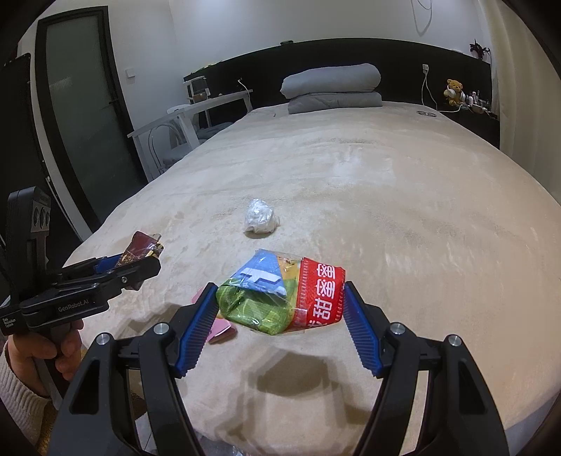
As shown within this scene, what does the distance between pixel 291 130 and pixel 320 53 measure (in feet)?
3.843

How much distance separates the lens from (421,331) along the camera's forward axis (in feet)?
0.551

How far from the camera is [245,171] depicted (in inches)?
20.79

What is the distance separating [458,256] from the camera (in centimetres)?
21.9

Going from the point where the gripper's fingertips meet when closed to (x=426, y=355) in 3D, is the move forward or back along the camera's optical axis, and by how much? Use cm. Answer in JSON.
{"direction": "back", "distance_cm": 7.2}

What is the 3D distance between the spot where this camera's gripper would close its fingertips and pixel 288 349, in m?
0.105

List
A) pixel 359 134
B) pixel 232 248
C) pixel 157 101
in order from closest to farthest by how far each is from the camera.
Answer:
pixel 232 248, pixel 359 134, pixel 157 101

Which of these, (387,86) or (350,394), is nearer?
(350,394)

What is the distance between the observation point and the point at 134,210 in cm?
50.6

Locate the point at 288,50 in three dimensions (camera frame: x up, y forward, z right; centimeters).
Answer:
(153.7, 133.4, 8.7)

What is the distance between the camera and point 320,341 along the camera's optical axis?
0.193 metres

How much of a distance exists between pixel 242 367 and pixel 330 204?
0.267 meters

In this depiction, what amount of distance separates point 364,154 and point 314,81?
1029 millimetres

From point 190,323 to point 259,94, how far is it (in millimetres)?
2052

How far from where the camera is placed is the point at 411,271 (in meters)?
0.226

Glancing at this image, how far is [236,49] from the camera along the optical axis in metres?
1.436

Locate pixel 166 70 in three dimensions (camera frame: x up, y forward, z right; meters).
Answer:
(1.572, 1.433, -1.077)

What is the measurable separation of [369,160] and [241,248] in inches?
13.85

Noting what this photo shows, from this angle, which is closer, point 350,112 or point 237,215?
point 237,215

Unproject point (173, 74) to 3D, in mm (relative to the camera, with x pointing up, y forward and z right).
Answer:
(1589, 1537, -1044)

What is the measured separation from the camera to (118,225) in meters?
0.479

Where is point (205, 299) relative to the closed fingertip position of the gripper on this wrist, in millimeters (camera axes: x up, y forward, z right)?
(4, -31, -37)

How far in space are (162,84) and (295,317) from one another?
224.5 cm

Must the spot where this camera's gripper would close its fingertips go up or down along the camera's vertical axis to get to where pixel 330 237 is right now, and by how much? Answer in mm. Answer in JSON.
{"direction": "up", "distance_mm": 29}

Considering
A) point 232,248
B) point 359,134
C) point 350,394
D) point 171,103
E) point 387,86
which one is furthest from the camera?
point 171,103

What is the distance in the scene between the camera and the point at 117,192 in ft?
4.128

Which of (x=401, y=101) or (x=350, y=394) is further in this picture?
(x=401, y=101)
